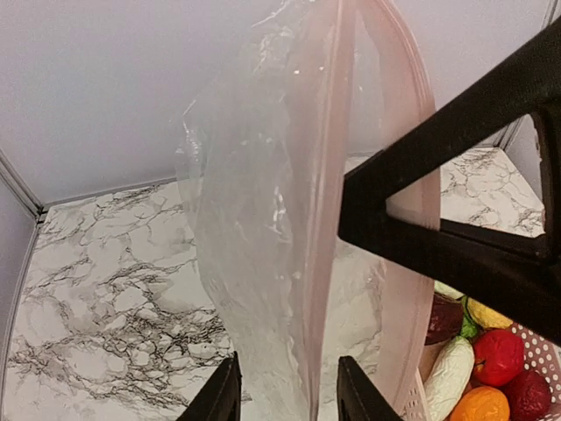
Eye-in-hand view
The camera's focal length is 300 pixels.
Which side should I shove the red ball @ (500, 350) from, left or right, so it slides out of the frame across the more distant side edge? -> right
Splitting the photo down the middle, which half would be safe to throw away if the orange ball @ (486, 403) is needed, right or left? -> left
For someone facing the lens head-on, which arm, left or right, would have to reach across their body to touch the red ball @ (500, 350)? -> right
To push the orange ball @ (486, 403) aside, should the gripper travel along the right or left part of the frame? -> right
